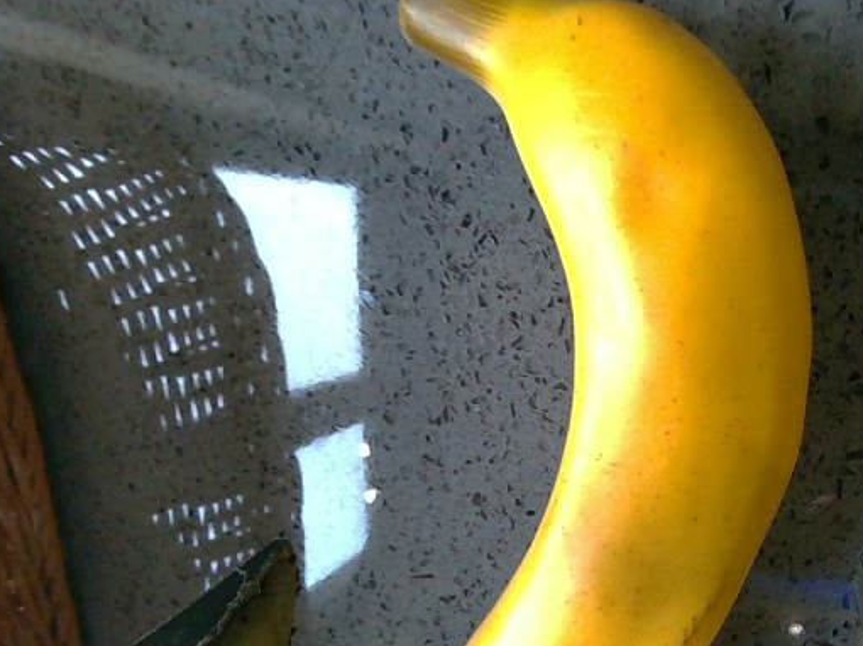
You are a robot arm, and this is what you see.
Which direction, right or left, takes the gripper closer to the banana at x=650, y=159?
right
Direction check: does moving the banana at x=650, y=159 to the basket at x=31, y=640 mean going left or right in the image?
left
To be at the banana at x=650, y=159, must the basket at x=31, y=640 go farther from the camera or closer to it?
closer
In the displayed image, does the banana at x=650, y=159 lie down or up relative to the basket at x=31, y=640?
up
